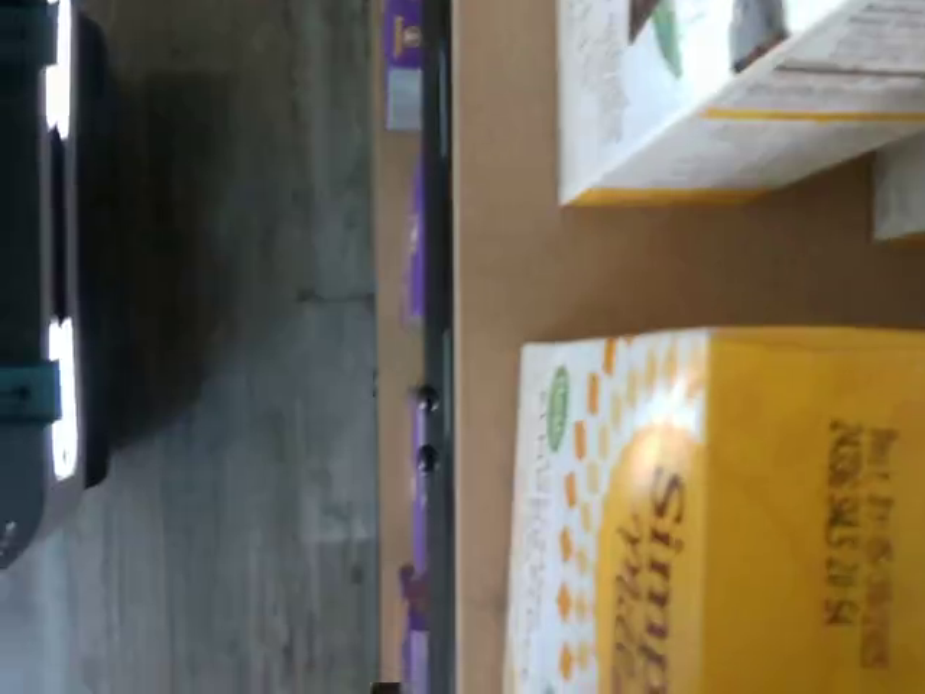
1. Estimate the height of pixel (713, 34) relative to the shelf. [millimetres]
approx. 107 mm
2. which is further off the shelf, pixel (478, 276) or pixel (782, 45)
pixel (782, 45)
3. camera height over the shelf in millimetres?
approx. 239 mm
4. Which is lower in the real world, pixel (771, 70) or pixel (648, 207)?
pixel (648, 207)
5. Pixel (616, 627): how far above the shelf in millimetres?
approx. 102 mm
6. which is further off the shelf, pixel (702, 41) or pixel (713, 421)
pixel (713, 421)
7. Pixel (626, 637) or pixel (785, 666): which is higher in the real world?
pixel (785, 666)
